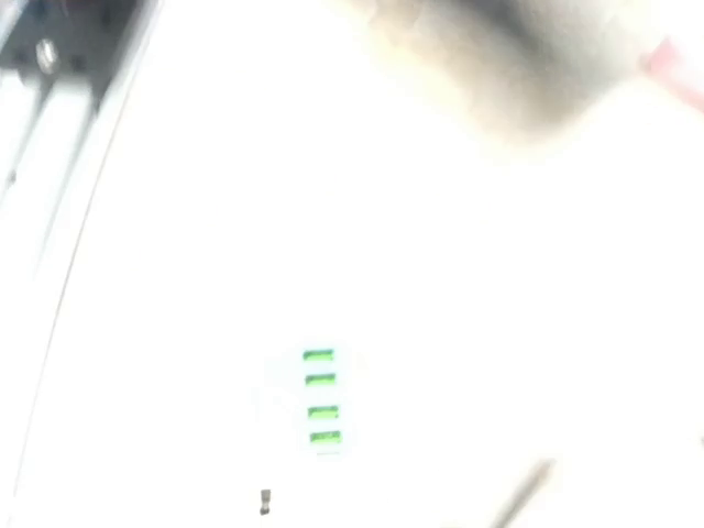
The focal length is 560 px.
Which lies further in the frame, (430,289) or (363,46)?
(363,46)

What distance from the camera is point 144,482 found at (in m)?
0.217

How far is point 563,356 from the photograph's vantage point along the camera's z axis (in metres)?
0.261

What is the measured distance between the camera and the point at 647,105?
32.7 cm

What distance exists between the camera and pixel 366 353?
249mm

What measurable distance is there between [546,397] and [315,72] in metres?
0.207

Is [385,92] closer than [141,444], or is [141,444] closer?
[141,444]

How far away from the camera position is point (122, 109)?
0.275 meters

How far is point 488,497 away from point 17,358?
0.218 m

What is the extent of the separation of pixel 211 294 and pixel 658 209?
0.823 ft

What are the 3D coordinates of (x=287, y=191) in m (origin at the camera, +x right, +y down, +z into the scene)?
(-0.029, -0.035, 0.271)

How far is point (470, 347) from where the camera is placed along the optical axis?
10.08 inches

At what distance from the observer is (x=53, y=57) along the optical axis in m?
0.267

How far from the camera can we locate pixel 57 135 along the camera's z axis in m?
0.264

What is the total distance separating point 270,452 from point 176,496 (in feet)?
0.142

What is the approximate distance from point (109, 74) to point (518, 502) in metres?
0.292

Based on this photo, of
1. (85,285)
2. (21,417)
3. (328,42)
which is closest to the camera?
(21,417)

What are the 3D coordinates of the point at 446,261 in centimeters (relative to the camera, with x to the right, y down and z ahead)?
(4.8, -0.1, 27.0)

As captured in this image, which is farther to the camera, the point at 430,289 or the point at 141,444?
the point at 430,289

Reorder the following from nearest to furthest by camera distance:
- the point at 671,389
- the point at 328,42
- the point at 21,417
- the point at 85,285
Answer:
1. the point at 21,417
2. the point at 85,285
3. the point at 671,389
4. the point at 328,42

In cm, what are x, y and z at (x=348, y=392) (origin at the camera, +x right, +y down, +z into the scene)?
(0.1, 5.6, 24.1)

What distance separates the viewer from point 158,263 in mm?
250

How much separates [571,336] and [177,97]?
0.235m
